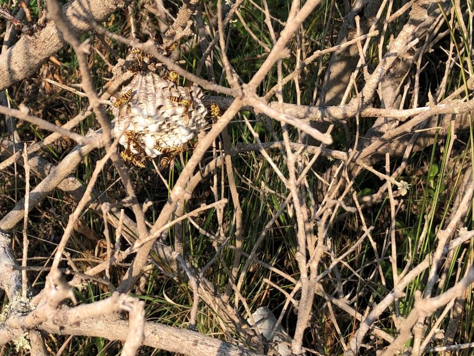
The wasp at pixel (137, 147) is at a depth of 47.8 cm.
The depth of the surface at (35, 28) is 50.4 cm.
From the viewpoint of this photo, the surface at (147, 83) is 47.1 cm away.
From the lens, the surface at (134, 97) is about 46.4 cm away.
